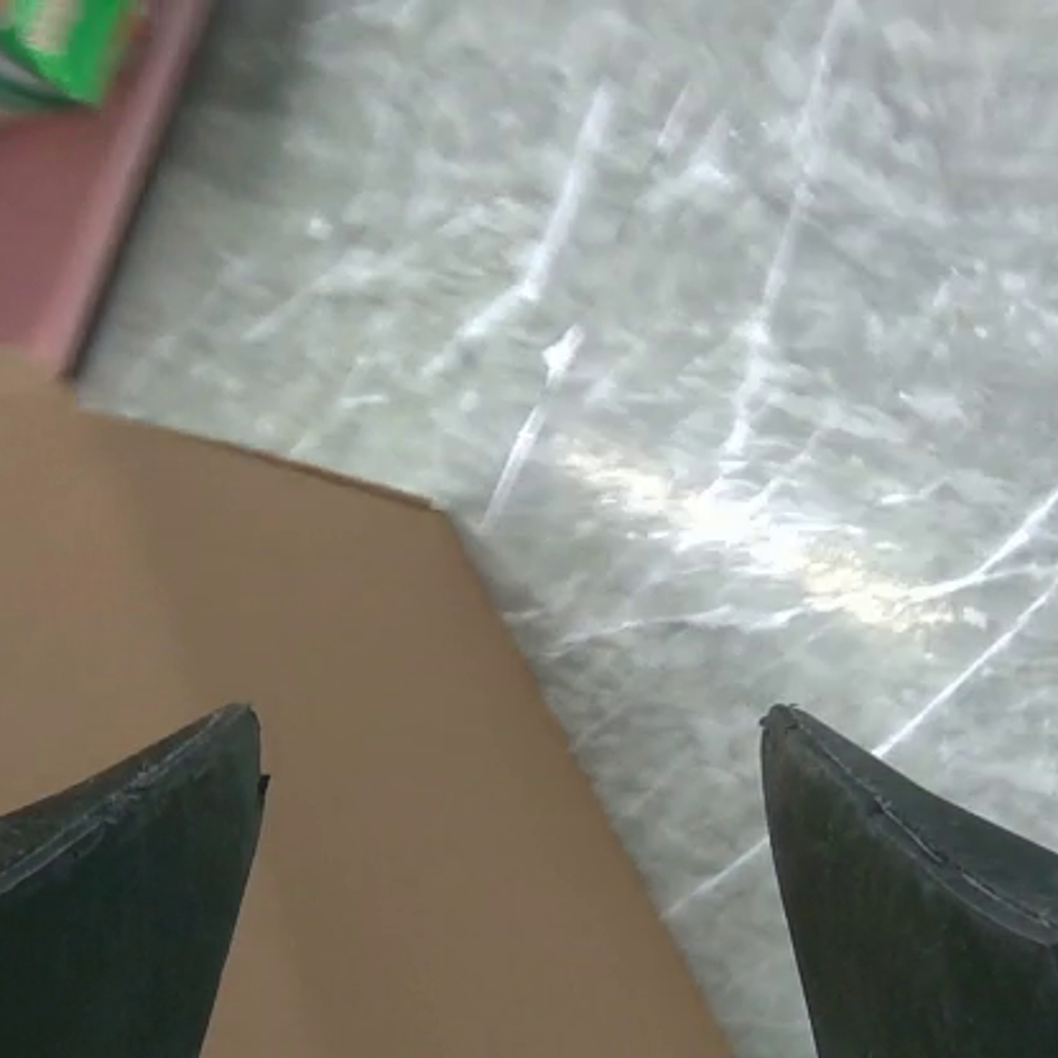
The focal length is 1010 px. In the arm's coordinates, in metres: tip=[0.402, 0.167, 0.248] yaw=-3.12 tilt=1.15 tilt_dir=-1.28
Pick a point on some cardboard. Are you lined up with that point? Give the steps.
Cardboard: pixel (460, 1018)
Going straight down, the gripper lands at: (874, 777)
Offset right in the picture ≈ -0.082 m
Offset up in the picture ≈ -0.066 m
Picture right, in the arm's axes = (cos(yaw), sin(yaw)) = (cos(-3.12), sin(-3.12)) = (-1.000, -0.022)
Picture up, in the arm's axes = (-sin(yaw), cos(yaw)) = (0.022, -1.000)
Move = offset right * picture right + offset up * picture up = -0.082 * (-1.000, -0.022) + (-0.066) * (0.022, -1.000) = (0.081, 0.068) m
Target = tip + move = (0.402, 0.167) + (0.081, 0.068) = (0.483, 0.235) m
Length of the move = sqrt(0.081^2 + 0.068^2) = 0.106 m
Lined up (within 0.02 m)? 0.106 >= 0.02, so no
